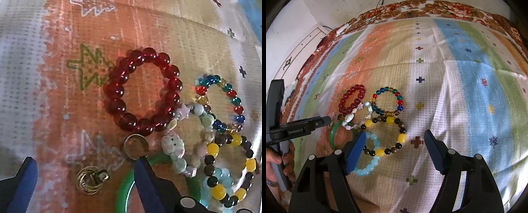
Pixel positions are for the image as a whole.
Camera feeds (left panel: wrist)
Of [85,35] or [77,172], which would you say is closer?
[77,172]

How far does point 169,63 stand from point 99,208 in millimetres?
131

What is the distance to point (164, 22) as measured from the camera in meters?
0.21

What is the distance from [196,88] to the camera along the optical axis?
19.6 centimetres

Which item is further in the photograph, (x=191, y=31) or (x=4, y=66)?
(x=191, y=31)

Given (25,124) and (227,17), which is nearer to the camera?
(25,124)

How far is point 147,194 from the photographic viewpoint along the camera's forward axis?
0.09 m

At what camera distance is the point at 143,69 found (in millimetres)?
176

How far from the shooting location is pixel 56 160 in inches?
4.87

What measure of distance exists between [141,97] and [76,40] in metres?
0.07

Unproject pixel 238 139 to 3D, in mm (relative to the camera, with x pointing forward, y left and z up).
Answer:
(198, -115, -33)

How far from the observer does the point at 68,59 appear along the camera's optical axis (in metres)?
0.15

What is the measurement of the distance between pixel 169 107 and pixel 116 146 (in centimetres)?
5.6

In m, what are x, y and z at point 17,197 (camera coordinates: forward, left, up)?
(0.072, 0.046, -0.039)

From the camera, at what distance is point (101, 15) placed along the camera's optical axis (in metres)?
0.18

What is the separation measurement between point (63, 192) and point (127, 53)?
0.396 feet

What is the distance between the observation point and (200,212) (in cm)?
7.1
